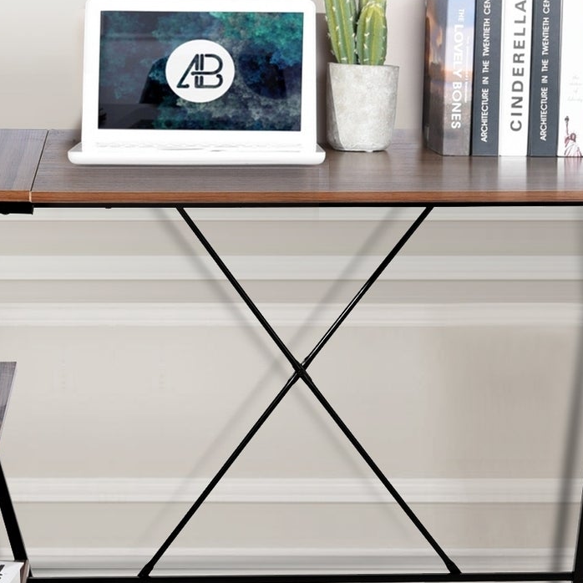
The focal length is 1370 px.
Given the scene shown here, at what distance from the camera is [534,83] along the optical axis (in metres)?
2.08

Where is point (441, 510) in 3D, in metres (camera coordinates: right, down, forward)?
(0.28, 0.42, 2.66)

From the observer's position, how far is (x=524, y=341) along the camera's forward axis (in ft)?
8.53

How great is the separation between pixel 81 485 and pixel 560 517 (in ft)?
2.99

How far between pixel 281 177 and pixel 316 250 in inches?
22.6

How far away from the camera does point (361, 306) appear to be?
2.57 meters

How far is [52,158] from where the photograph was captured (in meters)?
2.08

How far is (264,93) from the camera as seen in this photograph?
80.3 inches

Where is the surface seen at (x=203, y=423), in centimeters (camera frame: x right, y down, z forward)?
(-17, 25, 260)

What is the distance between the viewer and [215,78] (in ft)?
6.67

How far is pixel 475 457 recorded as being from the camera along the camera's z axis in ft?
8.67

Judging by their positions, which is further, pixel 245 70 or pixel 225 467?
pixel 225 467

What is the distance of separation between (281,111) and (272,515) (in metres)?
0.92

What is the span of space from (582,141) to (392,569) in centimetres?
97

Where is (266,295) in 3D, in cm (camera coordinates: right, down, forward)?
(-5, 1, 255)

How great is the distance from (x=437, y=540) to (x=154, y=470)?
0.56m

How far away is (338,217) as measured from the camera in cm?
253

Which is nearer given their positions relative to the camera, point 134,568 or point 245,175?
point 245,175

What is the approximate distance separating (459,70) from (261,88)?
0.31m

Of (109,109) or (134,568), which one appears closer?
(109,109)

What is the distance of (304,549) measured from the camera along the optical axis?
8.71 ft
